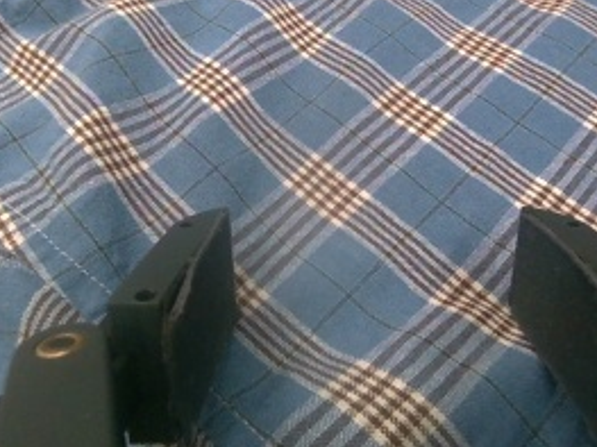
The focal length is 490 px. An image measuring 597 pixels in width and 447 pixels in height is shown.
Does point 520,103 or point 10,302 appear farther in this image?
point 520,103

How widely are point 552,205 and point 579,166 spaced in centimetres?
1.8

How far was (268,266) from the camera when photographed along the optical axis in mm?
122

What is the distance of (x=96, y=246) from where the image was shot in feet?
0.359

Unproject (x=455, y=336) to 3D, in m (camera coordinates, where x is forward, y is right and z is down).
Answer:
(0.094, 0.030, 0.022)

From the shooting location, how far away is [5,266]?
0.346 feet

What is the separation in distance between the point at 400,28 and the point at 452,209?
6.9 centimetres

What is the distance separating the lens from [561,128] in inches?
5.46

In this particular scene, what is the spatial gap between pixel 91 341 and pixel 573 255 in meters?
0.073

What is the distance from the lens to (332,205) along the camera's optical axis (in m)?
0.132

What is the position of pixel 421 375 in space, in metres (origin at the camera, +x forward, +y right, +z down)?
(0.103, 0.026, 0.032)

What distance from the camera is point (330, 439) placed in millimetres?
90

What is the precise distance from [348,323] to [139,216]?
0.183ft

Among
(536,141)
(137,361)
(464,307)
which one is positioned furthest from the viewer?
(536,141)

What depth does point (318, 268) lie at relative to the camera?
12.5cm

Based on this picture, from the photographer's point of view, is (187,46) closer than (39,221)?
No

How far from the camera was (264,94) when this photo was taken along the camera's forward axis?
5.88 inches

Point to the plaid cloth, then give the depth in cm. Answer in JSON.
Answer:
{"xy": [357, 112], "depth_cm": 14.6}
